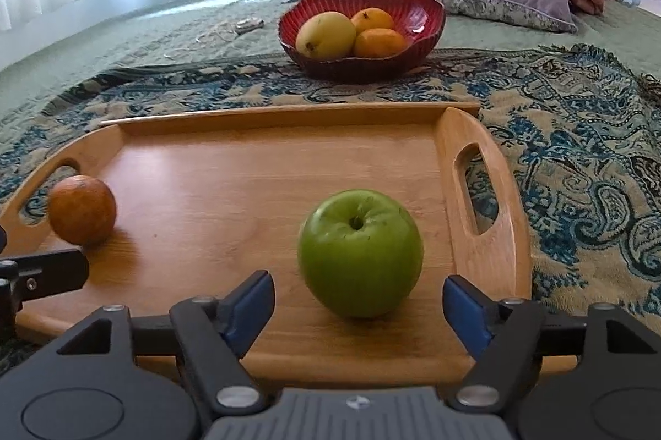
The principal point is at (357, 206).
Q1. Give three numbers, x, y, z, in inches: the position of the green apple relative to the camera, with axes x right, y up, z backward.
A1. (0.0, -1.2, -6.6)

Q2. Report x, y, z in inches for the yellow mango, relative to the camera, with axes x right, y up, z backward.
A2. (-1.6, 6.6, -18.2)

